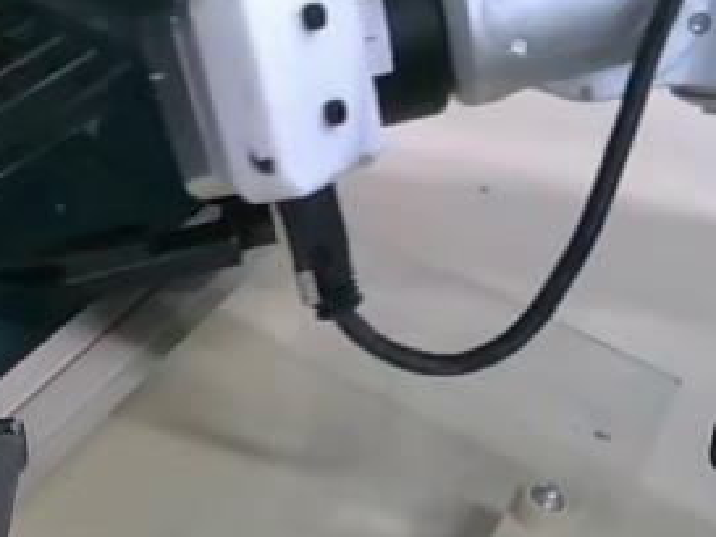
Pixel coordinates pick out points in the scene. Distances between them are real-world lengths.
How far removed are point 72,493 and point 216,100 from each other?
0.400ft

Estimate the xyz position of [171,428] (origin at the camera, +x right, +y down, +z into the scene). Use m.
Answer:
(-0.055, 0.047, 0.301)

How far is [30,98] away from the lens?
301mm

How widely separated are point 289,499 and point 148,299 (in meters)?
0.069

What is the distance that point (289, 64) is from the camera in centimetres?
21.7

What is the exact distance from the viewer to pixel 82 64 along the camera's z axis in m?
0.322

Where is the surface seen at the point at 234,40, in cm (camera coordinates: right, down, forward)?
(-2.5, -4.6, 21.3)

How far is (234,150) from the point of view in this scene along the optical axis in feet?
0.726

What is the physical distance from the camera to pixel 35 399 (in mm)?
260

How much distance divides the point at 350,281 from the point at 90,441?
10.0 centimetres

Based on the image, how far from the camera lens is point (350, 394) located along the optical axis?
32.9cm

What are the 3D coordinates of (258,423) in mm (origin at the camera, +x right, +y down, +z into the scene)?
(-30, 47, 311)

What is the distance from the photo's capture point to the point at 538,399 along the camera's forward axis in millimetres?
346

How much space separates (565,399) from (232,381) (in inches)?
4.40

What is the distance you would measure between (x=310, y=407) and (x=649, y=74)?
13.9 centimetres

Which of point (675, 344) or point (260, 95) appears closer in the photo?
point (260, 95)

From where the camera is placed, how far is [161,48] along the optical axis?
0.227 metres

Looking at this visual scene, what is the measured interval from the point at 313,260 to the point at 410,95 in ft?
0.185

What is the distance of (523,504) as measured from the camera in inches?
12.15
